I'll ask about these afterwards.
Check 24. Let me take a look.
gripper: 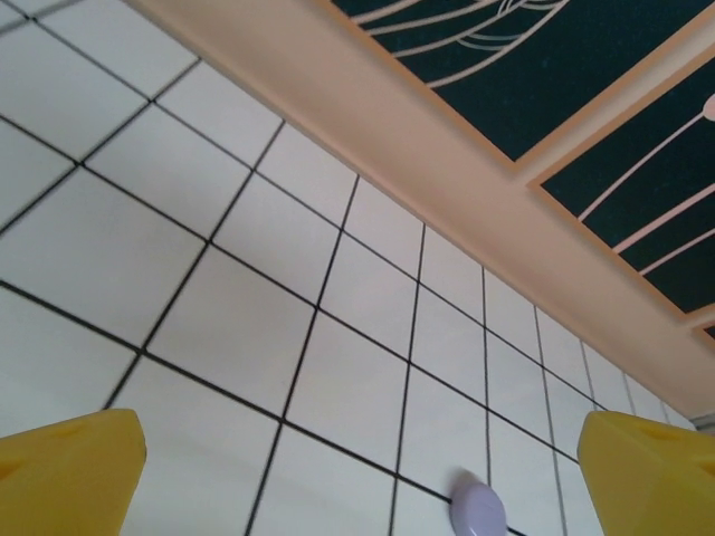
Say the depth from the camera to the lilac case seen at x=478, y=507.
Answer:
approx. 13.0 inches
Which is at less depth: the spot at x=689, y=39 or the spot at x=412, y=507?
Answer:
the spot at x=412, y=507
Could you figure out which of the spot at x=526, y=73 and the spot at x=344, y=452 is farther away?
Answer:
the spot at x=526, y=73
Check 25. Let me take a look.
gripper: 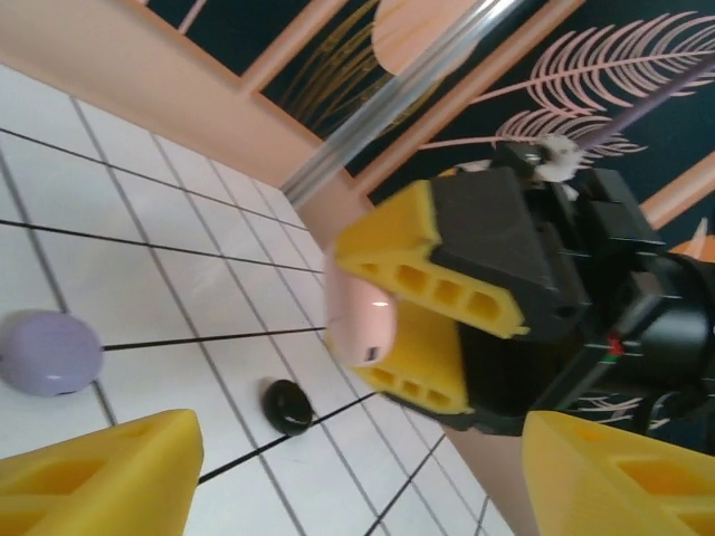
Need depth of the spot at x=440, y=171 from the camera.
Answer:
approx. 30.6 inches
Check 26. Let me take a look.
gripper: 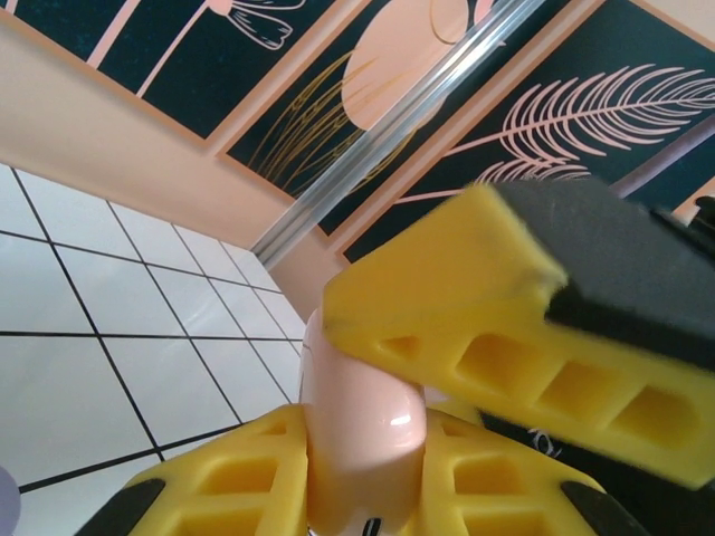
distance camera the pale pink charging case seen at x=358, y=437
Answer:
approx. 2.7 inches
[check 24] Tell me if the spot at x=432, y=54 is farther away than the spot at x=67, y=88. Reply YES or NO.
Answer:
YES
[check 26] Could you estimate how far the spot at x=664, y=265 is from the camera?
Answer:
approx. 2.5 inches
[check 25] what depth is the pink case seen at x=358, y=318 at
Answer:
approx. 5.9 inches
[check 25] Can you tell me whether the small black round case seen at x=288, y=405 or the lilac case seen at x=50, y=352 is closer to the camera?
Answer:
the lilac case
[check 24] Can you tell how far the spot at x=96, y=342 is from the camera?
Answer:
approx. 9.9 inches
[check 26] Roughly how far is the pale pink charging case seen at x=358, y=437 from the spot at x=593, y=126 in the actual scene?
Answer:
approx. 29.6 inches
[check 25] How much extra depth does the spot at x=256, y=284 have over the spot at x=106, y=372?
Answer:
approx. 9.0 inches
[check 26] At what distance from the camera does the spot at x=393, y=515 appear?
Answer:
approx. 2.8 inches
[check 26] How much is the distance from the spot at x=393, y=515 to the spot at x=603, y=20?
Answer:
approx. 33.7 inches
